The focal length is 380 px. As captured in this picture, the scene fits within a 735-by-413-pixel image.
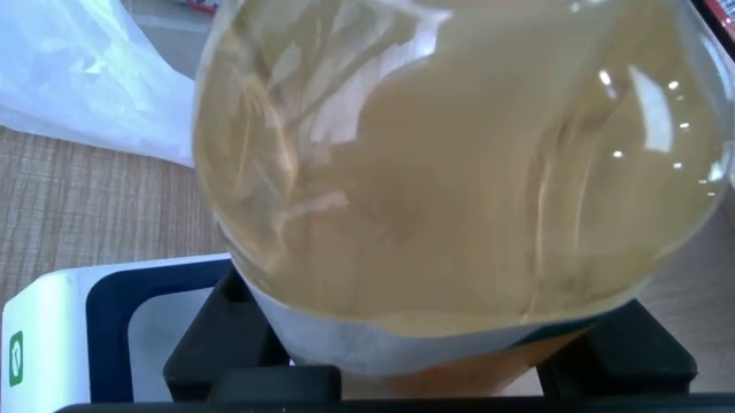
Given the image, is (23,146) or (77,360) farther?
(23,146)

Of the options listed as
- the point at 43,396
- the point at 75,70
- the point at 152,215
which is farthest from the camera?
the point at 152,215

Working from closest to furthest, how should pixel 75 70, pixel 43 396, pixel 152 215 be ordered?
pixel 43 396 → pixel 75 70 → pixel 152 215

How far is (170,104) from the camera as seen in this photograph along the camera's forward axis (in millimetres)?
169

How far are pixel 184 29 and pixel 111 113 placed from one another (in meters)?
0.146

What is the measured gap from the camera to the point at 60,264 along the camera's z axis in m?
0.178

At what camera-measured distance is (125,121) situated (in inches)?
6.83

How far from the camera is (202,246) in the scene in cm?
23.2

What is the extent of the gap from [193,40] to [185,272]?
20.5 centimetres

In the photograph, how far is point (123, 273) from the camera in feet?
0.463

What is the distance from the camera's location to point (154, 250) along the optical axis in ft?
0.690

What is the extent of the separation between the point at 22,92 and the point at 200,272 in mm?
107

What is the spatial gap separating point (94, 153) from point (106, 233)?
1.85 inches

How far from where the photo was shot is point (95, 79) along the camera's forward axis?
157mm

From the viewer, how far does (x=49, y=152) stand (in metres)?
0.192

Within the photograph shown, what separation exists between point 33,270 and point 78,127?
0.069 metres

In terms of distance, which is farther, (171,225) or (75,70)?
(171,225)

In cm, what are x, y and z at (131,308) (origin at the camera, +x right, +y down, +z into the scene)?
(-8.8, 3.9, 14.0)

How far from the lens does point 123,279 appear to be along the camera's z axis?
0.461 ft

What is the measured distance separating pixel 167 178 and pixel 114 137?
0.178ft

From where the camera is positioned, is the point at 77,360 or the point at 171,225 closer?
the point at 77,360

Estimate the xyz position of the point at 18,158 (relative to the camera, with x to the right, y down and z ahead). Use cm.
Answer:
(-17.0, -2.3, 18.2)

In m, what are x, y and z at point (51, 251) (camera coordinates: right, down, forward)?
(-0.150, 0.022, 0.177)
